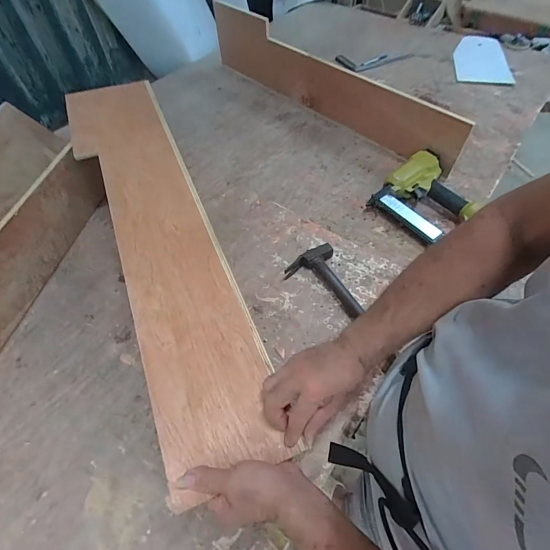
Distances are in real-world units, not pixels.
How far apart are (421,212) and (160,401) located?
2.338ft

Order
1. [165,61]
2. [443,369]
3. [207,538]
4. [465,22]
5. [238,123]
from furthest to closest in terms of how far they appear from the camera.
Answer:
[465,22] → [165,61] → [238,123] → [207,538] → [443,369]

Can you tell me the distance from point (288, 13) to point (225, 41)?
591 mm

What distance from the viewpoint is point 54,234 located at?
0.711 m

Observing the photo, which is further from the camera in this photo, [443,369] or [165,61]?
[165,61]

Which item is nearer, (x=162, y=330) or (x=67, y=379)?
(x=162, y=330)

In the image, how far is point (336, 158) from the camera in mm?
937

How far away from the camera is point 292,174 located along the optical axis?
2.933ft

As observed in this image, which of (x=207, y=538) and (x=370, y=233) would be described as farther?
(x=370, y=233)

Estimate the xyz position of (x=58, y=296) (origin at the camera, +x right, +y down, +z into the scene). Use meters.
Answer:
(-0.458, 0.045, 0.689)

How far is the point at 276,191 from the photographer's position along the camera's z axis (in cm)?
86.9

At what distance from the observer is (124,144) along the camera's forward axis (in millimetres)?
742

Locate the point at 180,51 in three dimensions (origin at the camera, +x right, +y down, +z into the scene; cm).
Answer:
(-36.6, -86.8, 126.5)

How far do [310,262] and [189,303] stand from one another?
1.006 feet

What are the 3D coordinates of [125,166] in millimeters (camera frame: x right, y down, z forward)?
(-316, -228, 689)

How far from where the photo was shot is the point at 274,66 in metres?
1.037

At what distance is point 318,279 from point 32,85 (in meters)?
1.054

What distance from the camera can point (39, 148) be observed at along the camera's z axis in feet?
2.715

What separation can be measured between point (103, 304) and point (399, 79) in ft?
4.082

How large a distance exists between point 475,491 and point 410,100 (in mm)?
865

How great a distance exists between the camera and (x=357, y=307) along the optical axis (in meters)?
0.675

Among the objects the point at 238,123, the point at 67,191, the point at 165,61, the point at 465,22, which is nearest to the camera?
the point at 67,191

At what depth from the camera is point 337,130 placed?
3.249 ft
